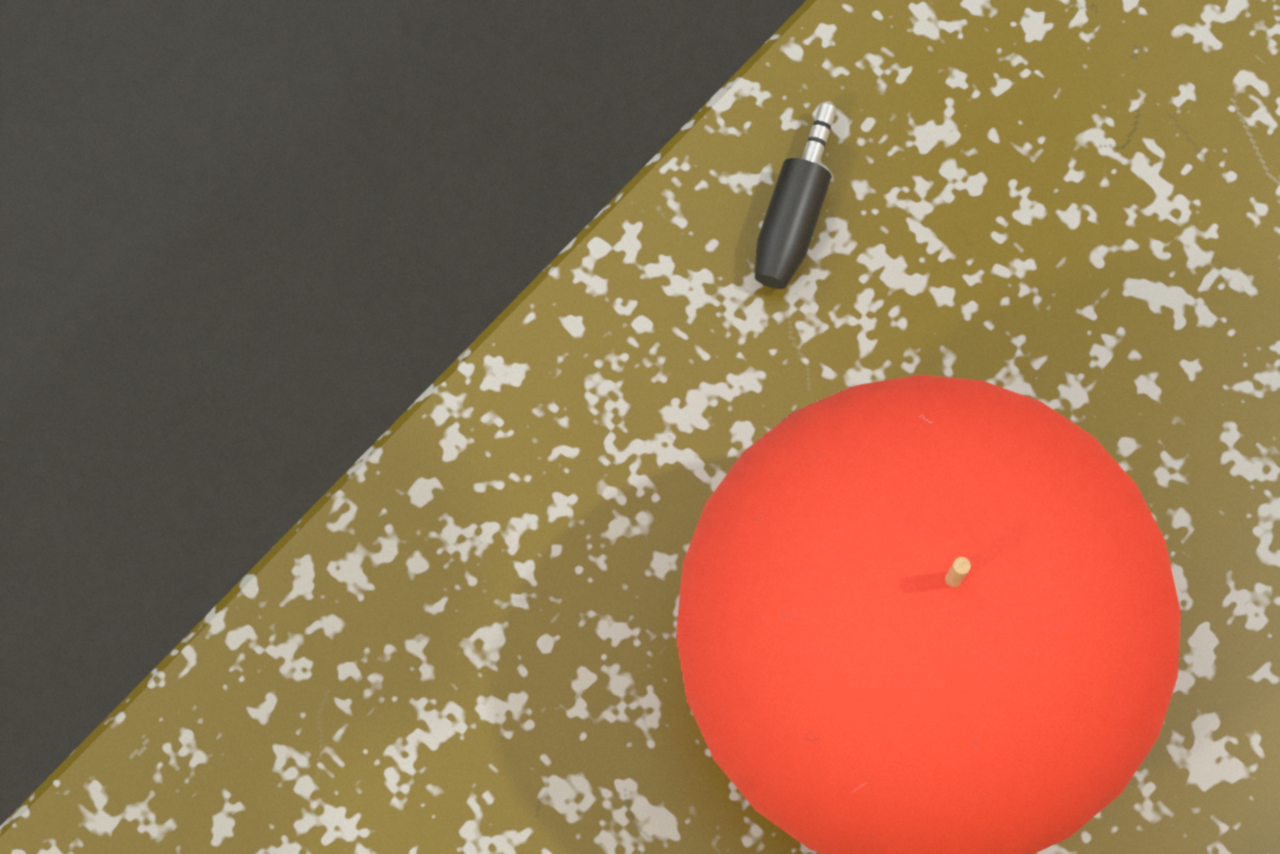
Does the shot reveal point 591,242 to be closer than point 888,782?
No

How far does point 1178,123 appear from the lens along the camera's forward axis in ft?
1.50

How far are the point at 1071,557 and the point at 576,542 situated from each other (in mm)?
109

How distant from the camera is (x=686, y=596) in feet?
1.26

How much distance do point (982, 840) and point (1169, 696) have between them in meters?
0.04

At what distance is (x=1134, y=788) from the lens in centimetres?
42.4

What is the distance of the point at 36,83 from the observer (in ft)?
4.74

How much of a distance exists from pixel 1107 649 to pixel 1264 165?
136 millimetres

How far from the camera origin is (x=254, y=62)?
144.6 centimetres

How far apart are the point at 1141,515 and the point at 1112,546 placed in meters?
0.01

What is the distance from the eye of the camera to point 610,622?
43.3 cm

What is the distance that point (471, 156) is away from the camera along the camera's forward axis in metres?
1.43

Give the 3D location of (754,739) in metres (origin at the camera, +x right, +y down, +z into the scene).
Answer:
(0.018, 0.049, 0.369)

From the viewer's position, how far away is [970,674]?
0.35 metres

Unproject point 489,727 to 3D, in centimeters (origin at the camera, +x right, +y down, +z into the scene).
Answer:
(-2.7, 5.5, 42.8)

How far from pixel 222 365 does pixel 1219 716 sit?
103.4 centimetres

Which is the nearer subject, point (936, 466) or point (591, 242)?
point (936, 466)

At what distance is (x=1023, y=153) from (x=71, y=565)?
1.00 meters

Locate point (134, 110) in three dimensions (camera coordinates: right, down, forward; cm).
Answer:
(-30.9, -19.4, 143.8)

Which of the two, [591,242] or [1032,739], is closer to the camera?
[1032,739]

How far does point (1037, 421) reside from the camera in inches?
14.79
